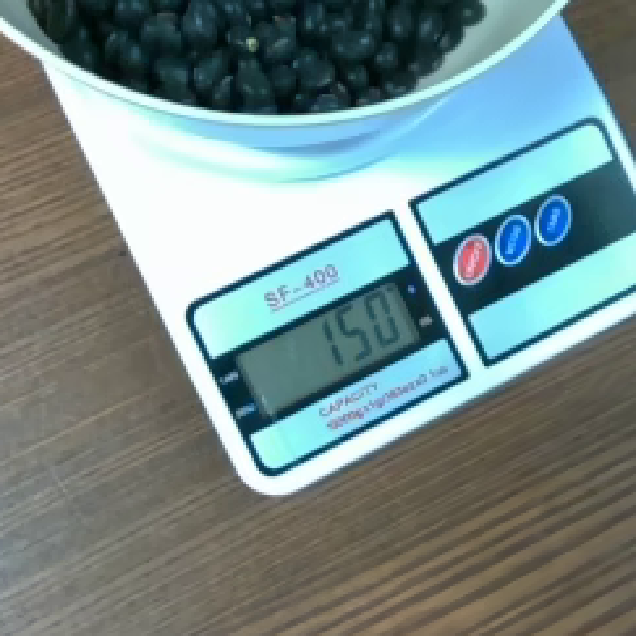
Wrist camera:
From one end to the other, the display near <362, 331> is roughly 5.2 cm.
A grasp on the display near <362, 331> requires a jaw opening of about 1.9 cm.
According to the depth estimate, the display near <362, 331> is 25.5 cm from the camera.
